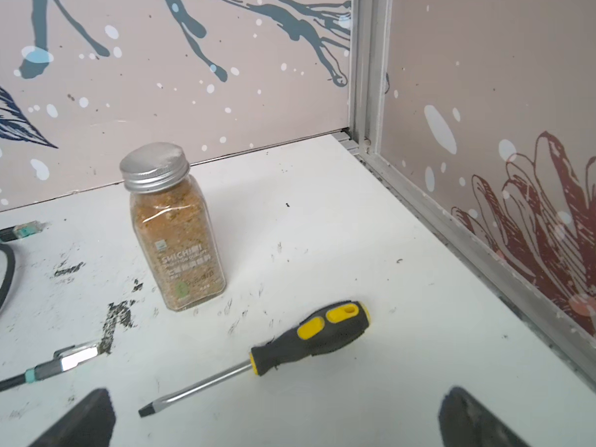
Operator: If the gripper wants to line up with the spice jar, which way should it move laterally? Return JSON.
Robot: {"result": "left"}
Operator: How do I get the spice jar seen at (178, 230) to the location of the screwdriver seen at (267, 359)? Answer in camera directions: left/right, up/down, forward/back. Give it in cm. Use signs: + is right and down and forward. Return JSON.
Robot: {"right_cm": 6.1, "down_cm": 7.6, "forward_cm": -1.4}
